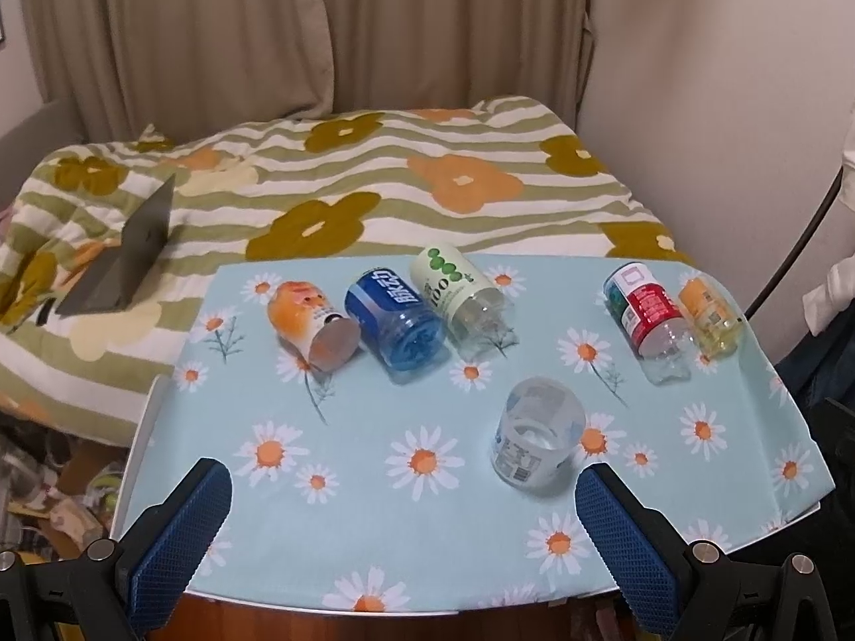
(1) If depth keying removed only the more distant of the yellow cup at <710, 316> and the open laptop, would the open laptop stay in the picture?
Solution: no
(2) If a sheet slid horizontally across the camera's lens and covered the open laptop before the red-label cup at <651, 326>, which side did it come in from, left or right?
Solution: left
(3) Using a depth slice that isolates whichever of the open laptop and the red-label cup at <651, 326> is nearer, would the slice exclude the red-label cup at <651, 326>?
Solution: no
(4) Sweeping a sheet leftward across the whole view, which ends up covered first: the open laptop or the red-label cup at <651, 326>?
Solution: the red-label cup
